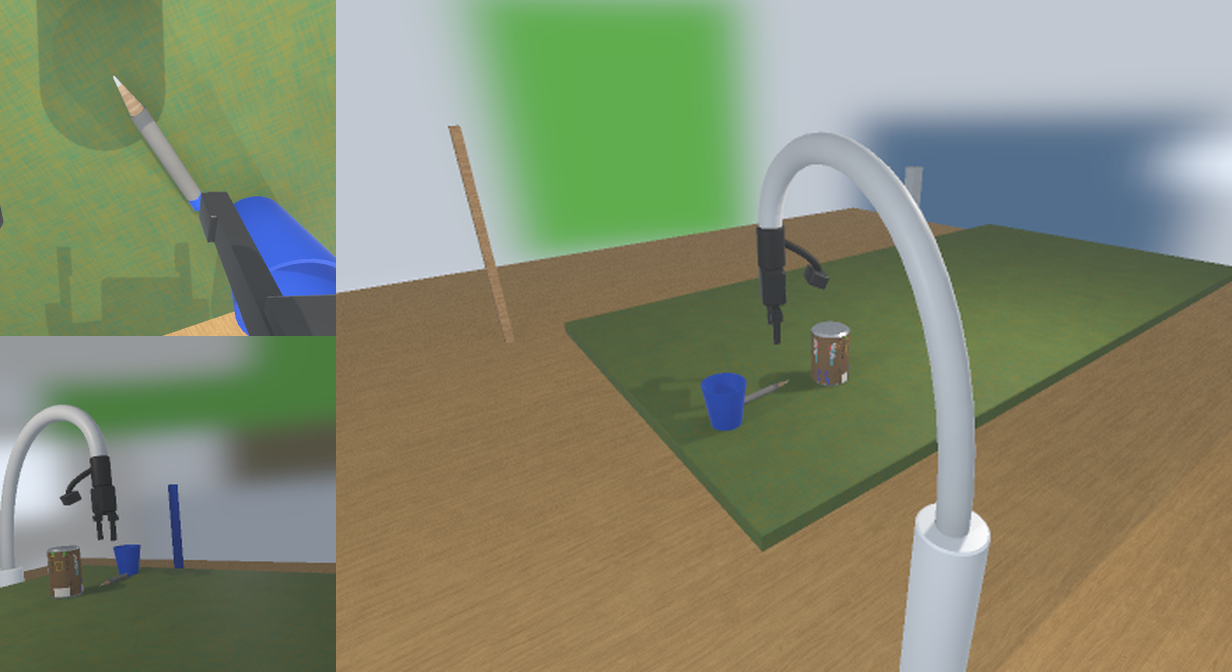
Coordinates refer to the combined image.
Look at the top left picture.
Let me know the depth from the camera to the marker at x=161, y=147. around 218 millimetres
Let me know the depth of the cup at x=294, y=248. around 201 millimetres
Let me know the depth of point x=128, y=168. around 239 millimetres
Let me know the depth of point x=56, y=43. around 186 millimetres
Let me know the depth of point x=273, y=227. around 223 millimetres
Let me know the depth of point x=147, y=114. around 207 millimetres
